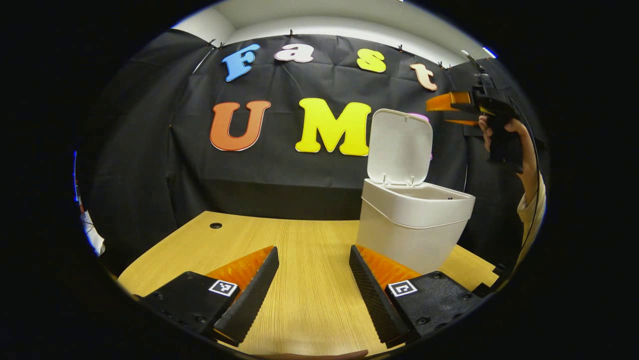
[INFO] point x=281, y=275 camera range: 0.346 m
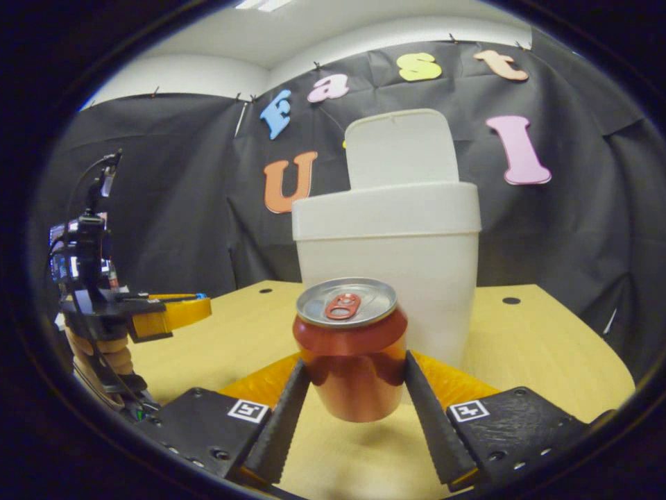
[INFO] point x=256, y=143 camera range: 1.092 m
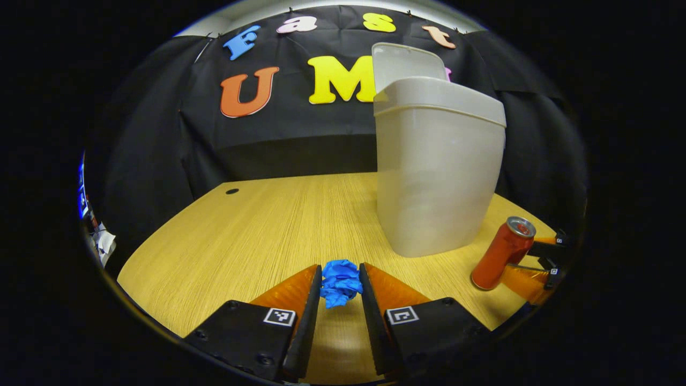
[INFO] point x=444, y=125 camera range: 0.152 m
